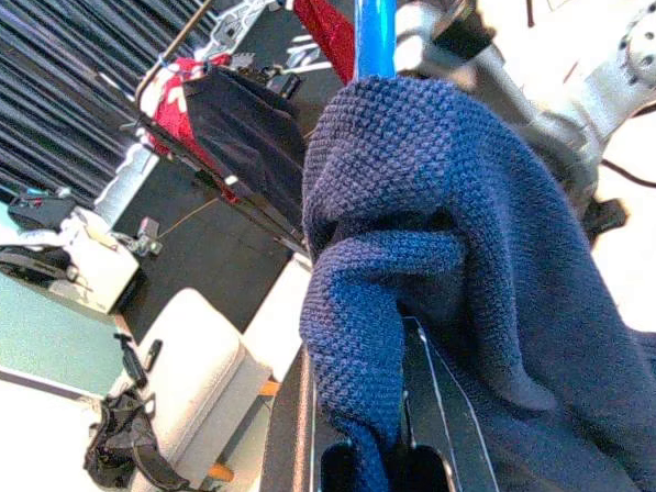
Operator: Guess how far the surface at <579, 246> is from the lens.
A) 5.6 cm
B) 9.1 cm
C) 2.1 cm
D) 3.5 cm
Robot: B)
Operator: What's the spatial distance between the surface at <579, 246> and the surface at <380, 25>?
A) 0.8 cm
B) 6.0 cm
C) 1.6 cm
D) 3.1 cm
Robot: B)
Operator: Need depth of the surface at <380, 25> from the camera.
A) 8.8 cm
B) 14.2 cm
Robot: A)
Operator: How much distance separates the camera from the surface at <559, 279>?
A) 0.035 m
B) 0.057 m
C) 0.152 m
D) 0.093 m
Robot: D)
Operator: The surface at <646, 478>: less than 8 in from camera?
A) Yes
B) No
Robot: A)
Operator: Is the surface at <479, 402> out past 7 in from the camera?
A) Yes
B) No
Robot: B)
